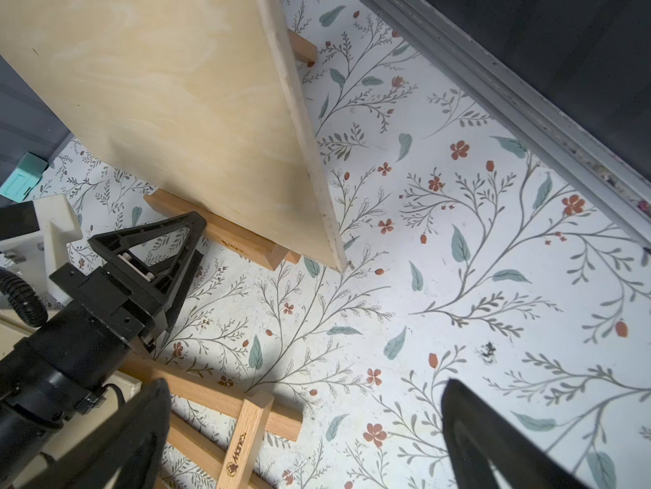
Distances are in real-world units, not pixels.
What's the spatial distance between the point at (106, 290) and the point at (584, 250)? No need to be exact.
360 mm

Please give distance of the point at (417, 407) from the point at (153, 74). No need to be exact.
295 mm

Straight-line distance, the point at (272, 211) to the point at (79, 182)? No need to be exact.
436 mm

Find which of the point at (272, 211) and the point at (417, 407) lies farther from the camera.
The point at (417, 407)

